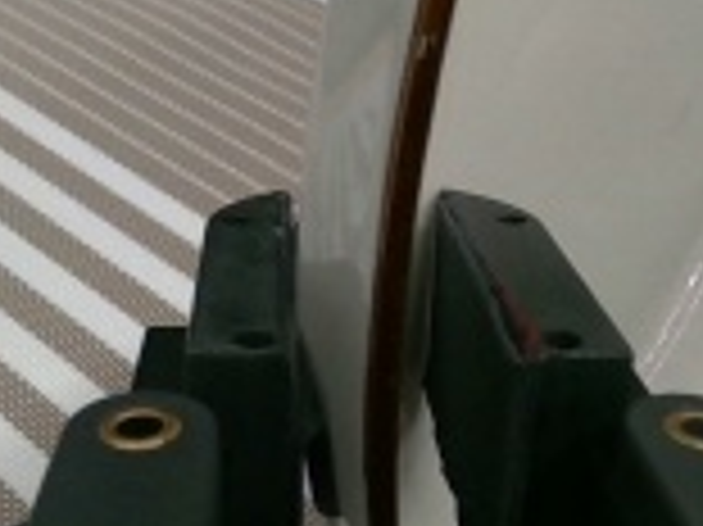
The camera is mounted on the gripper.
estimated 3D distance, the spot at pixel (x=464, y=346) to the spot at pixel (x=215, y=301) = 22 millimeters
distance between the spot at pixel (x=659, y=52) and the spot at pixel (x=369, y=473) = 114 millimeters
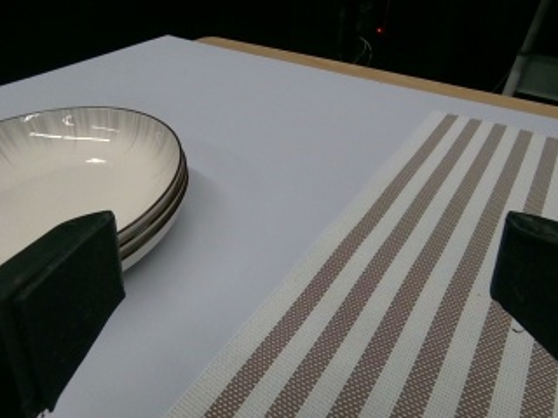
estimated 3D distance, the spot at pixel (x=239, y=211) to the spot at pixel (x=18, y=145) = 183 millimeters
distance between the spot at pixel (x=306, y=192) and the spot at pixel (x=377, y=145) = 98 millimeters
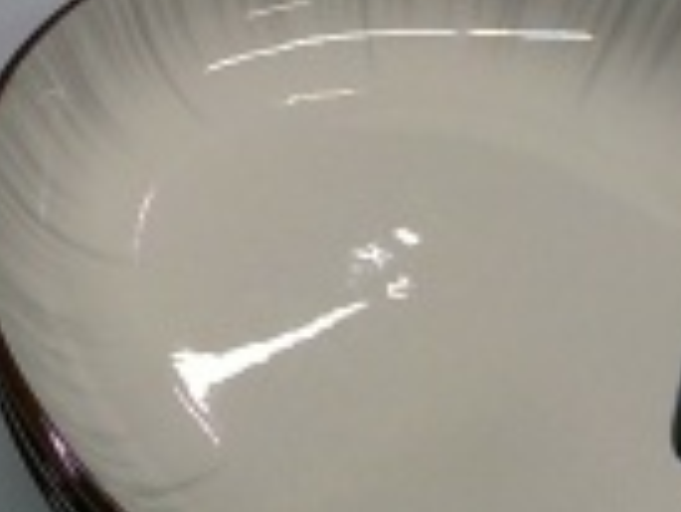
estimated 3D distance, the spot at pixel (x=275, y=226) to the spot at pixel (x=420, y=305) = 32 millimeters
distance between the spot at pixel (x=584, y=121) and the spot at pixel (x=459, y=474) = 99 millimeters
